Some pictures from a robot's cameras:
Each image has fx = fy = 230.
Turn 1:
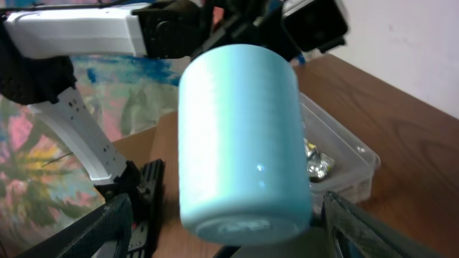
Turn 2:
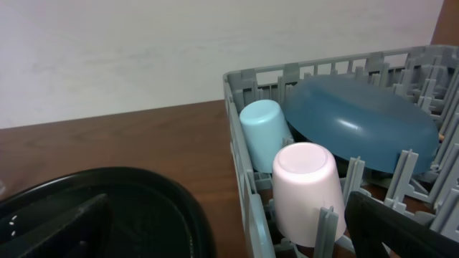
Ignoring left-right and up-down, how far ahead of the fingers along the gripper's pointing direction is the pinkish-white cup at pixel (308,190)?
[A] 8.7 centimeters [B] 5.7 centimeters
[A]
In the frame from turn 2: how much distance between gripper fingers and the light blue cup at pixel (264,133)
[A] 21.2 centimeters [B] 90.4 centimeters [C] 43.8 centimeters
[A]
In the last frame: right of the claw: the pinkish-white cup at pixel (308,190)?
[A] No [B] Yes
[B]
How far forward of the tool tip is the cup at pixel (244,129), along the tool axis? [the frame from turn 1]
1.7 centimeters
